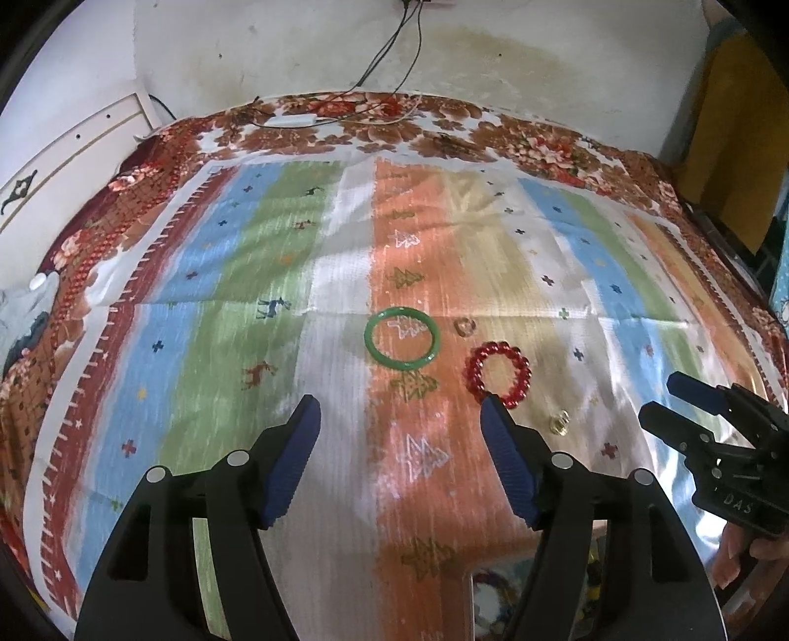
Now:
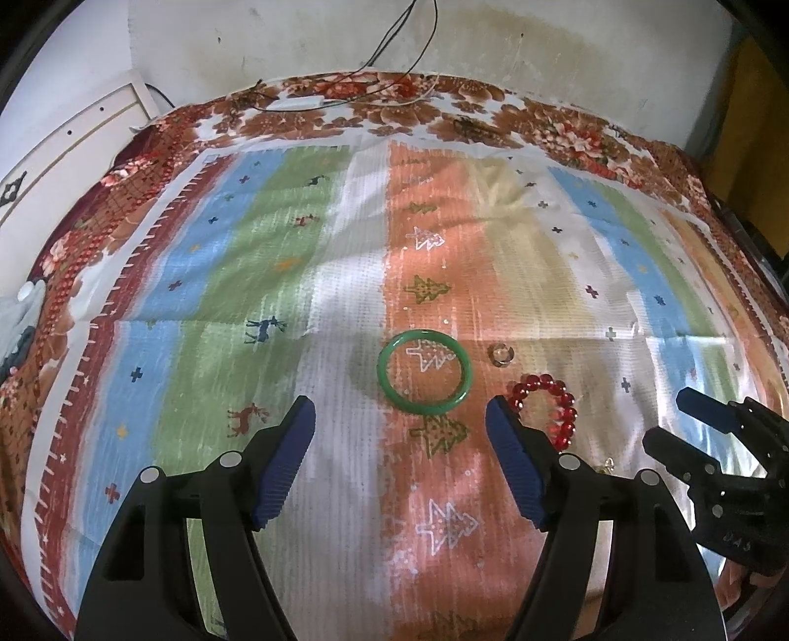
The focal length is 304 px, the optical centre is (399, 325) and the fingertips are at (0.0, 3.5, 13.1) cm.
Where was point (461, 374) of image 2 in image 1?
[431, 341]
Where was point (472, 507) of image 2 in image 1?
[442, 442]
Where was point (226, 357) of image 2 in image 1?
[240, 329]
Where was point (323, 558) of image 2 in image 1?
[318, 484]
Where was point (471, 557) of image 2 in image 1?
[444, 486]
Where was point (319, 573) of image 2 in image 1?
[314, 498]
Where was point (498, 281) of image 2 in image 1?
[464, 271]
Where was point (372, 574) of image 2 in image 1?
[360, 495]
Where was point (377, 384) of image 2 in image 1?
[364, 348]
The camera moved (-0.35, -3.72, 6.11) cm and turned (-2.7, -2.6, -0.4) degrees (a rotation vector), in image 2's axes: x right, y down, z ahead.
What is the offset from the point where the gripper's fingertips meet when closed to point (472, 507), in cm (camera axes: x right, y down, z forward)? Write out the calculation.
Same point in image 1: (442, 442)
Lens distortion: too large to triangulate
Depth ≈ 17.3 cm
Right of the camera ≈ 4.8 cm
Down from the camera ≈ 12.1 cm
Offset = (right, down, depth) - fingertips = (4.8, 12.1, 17.3) - (0.0, 3.5, 13.1) = (4.8, 8.6, 4.2) cm
If I closed now, would that point be between the fingertips? no
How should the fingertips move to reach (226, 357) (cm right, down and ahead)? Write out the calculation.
Same point in image 1: (240, 329)
Lens distortion: too large to triangulate
Depth ≈ 21.9 cm
Right of the camera ≈ -14.2 cm
Down from the camera ≈ 2.6 cm
Offset = (right, down, depth) - fingertips = (-14.2, 2.6, 21.9) - (0.0, 3.5, 13.1) = (-14.2, -0.9, 8.8) cm
If I closed now, would that point be between the fingertips? no
